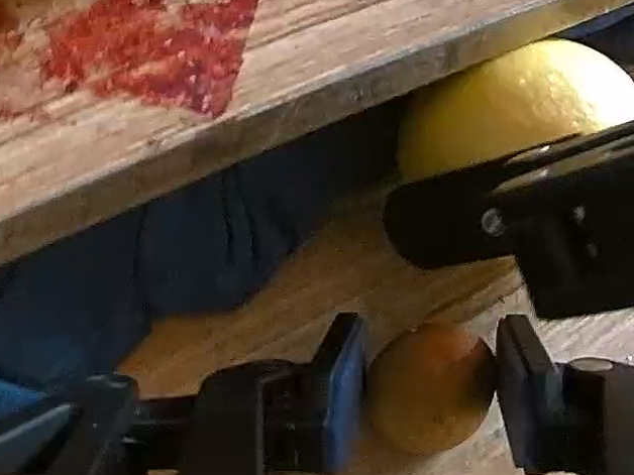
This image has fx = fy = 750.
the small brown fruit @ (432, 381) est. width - 0.024 meters
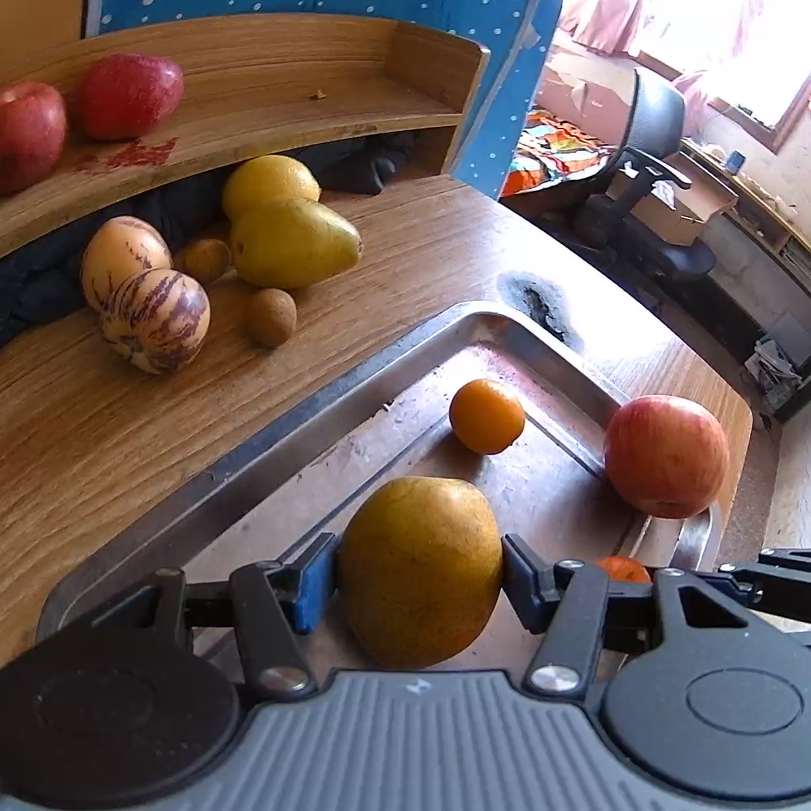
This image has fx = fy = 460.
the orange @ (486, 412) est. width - 0.034 meters
